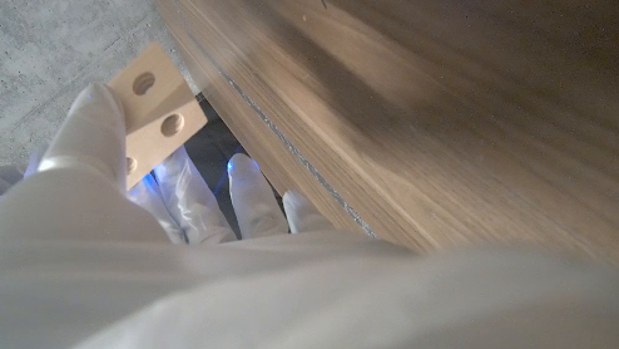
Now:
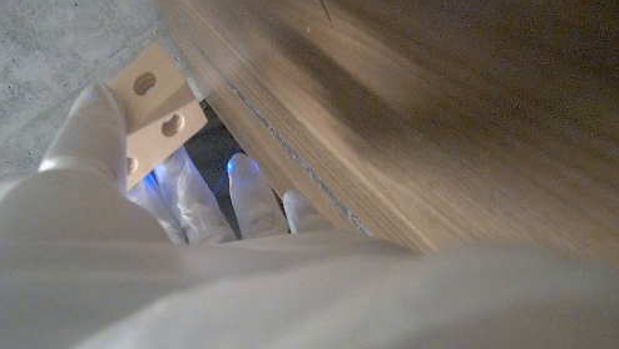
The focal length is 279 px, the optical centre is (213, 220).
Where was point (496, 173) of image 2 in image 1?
[491, 161]
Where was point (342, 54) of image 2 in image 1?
[338, 43]
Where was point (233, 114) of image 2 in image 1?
[229, 107]
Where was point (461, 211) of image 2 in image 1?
[456, 200]
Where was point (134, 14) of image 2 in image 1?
[128, 5]
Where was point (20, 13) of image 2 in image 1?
[12, 4]
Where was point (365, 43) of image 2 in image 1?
[361, 31]
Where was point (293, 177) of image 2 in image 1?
[290, 170]
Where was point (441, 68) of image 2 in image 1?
[437, 55]
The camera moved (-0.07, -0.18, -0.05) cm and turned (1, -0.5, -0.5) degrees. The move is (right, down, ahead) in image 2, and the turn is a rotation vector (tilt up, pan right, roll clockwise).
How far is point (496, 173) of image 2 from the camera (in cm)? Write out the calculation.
Match in image 1: (491, 161)
Lens distortion: small
Corrected for the turn = (491, 161) rotated by (-1, 0.5, 0.5) degrees = (495, 168)
Parallax in y = 168 - 173 = -5 px, too small to triangulate
Estimated depth ~ 11.8 cm
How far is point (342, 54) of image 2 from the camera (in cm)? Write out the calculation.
Match in image 1: (338, 43)
Lens distortion: small, but non-square pixels can throw off triangulation
Estimated depth ~ 16.4 cm
